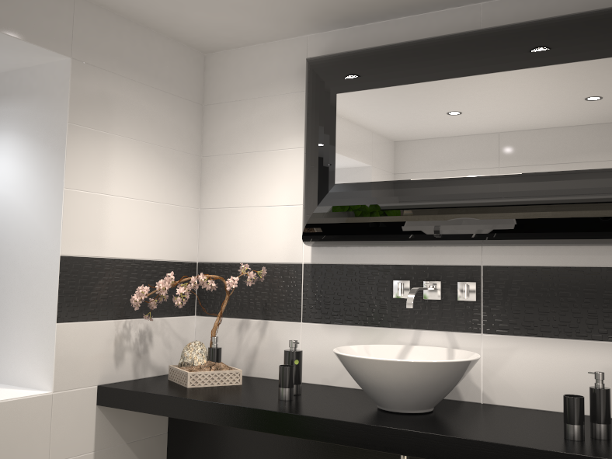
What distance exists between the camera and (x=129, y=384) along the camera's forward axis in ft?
10.1

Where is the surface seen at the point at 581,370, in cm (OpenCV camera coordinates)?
(104, 53, 265)

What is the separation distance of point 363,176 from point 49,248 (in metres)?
1.35

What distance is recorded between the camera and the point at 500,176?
8.50 feet

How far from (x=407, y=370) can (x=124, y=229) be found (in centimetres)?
148

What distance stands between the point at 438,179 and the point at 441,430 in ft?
3.16

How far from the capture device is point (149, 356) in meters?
3.29

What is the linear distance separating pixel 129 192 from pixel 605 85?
2.05m

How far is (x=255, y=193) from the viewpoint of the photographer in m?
3.46

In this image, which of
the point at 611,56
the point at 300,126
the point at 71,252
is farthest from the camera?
the point at 300,126

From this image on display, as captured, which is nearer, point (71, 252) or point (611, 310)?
point (611, 310)

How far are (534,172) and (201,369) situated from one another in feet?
5.42

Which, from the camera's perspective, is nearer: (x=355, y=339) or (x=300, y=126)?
(x=355, y=339)

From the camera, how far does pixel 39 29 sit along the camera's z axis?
2.76 metres

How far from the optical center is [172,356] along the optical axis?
3434mm

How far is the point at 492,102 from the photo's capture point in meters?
2.62

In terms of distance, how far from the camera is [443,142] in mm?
2706

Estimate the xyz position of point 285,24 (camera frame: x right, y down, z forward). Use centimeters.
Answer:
(-10, -97, 324)

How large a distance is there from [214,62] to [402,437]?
7.34ft

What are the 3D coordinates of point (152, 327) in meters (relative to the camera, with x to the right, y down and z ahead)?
(-0.74, 0.47, 3.31)

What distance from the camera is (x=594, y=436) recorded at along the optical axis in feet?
7.32

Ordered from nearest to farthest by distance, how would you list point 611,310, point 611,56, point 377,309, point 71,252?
point 611,56, point 611,310, point 71,252, point 377,309

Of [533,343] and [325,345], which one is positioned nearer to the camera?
[533,343]
